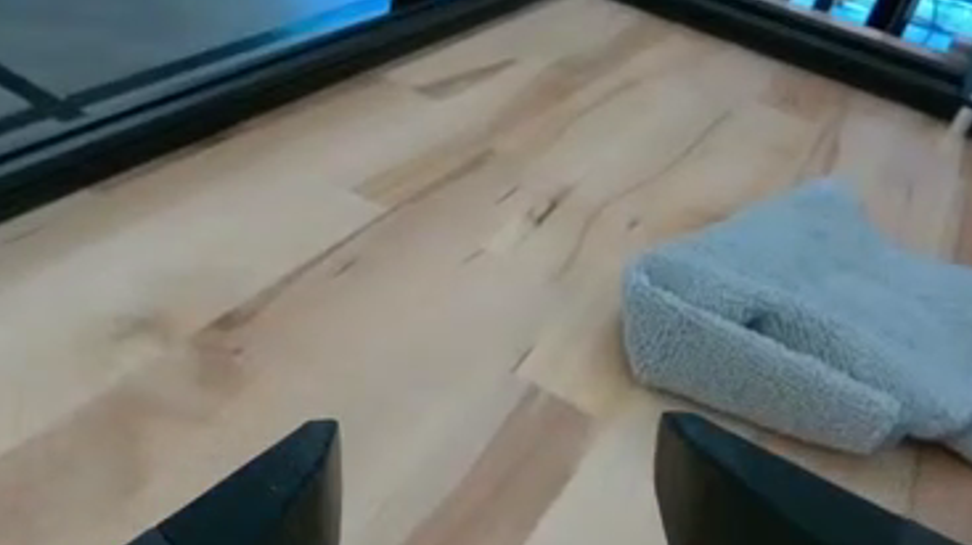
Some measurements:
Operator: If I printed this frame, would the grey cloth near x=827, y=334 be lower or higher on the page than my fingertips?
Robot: In the frame, the grey cloth near x=827, y=334 appears higher than the fingertips.
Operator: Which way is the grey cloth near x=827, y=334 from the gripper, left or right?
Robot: That's right.
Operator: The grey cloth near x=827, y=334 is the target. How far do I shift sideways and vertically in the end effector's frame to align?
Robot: It's 135 mm right and 58 mm down.
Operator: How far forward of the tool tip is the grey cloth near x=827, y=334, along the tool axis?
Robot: It's 186 mm.
